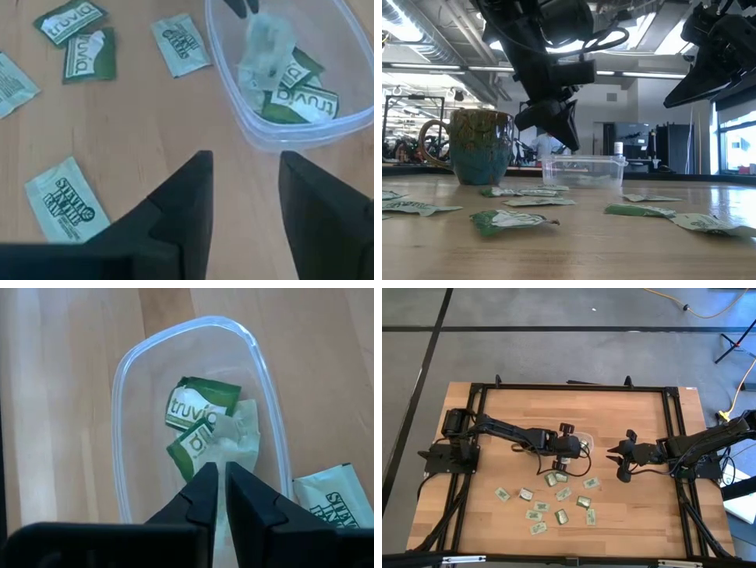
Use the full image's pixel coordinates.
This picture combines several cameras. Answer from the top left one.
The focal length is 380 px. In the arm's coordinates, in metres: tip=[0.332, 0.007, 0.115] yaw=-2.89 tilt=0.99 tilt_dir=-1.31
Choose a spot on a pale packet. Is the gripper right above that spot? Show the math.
Pale packet: pixel (260, 45)
Going straight down, the gripper lands at: (232, 275)
Offset right in the image ≈ 0.026 m
Offset up in the image ≈ 0.161 m
Image right, in the arm's axes = (cos(yaw), sin(yaw)) = (cos(-2.89), sin(-2.89)) = (-0.969, -0.249)
Image up, in the arm's axes = (-sin(yaw), cos(yaw)) = (0.249, -0.969)
Move = offset right × image right + offset up × image up = 0.026 × (-0.969, -0.249) + 0.161 × (0.249, -0.969) = (0.015, -0.162) m
Goal = tip + move = (0.332, 0.007) + (0.015, -0.162) = (0.347, -0.155) m
Length of the move = √(0.015² + (-0.162)²) = 0.163 m
Lined up (within 0.02 m)? 0.163 ≥ 0.02, so no
